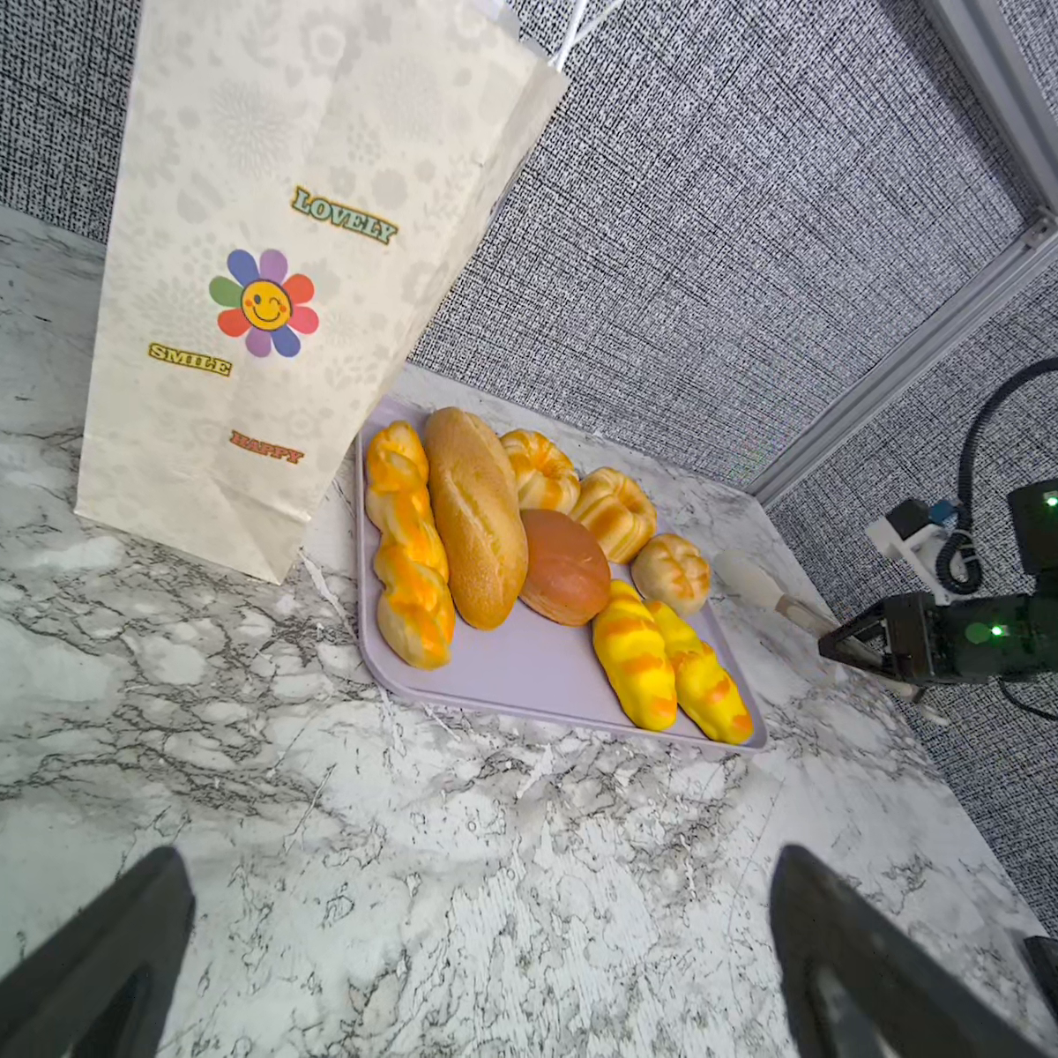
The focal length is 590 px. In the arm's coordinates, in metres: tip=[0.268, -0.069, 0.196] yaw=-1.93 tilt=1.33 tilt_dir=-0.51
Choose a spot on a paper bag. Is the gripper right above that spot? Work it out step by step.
Paper bag: at (334, 130)
Where the gripper would land: below the image
Gap right in the image ≈ -0.069 m
Gap up in the image ≈ 0.203 m
Image right, in the arm's axes = (cos(yaw), sin(yaw)) = (cos(-1.93), sin(-1.93)) = (-0.352, -0.936)
Image up, in the arm's axes = (-sin(yaw), cos(yaw)) = (0.936, -0.352)
Move = gap right * image right + gap up * image up = -0.069 * (-0.352, -0.936) + 0.203 * (0.936, -0.352) = (0.214, -0.007) m
New position = tip + move = (0.268, -0.069) + (0.214, -0.007) = (0.482, -0.076) m
Length of the move = sqrt(0.214^2 + (-0.007)^2) = 0.214 m
Lined up (within 0.02 m)? 0.214 >= 0.02, so no
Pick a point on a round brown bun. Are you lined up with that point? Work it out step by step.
Round brown bun: at (569, 578)
Where the gripper would land: below the image
Gap right in the image ≈ 0.179 m
Gap up in the image ≈ 0.274 m
Image right, in the arm's axes = (cos(yaw), sin(yaw)) = (cos(-1.93), sin(-1.93)) = (-0.352, -0.936)
Image up, in the arm's axes = (-sin(yaw), cos(yaw)) = (0.936, -0.352)
Move = gap right * image right + gap up * image up = 0.179 * (-0.352, -0.936) + 0.274 * (0.936, -0.352) = (0.193, -0.264) m
New position = tip + move = (0.268, -0.069) + (0.193, -0.264) = (0.461, -0.333) m
Length of the move = sqrt(0.193^2 + (-0.264)^2) = 0.327 m
Lined up (within 0.02 m)? 0.327 >= 0.02, so no
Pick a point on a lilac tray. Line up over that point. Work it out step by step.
Lilac tray: at (528, 670)
Where the gripper would land: below the image
Gap right in the image ≈ 0.163 m
Gap up in the image ≈ 0.214 m
Image right, in the arm's axes = (cos(yaw), sin(yaw)) = (cos(-1.93), sin(-1.93)) = (-0.352, -0.936)
Image up, in the arm's axes = (-sin(yaw), cos(yaw)) = (0.936, -0.352)
Move = gap right * image right + gap up * image up = 0.163 * (-0.352, -0.936) + 0.214 * (0.936, -0.352) = (0.143, -0.228) m
New position = tip + move = (0.268, -0.069) + (0.143, -0.228) = (0.411, -0.297) m
Length of the move = sqrt(0.143^2 + (-0.228)^2) = 0.269 m
Lined up before the move (within 0.02 m)? 0.269 >= 0.02, so no
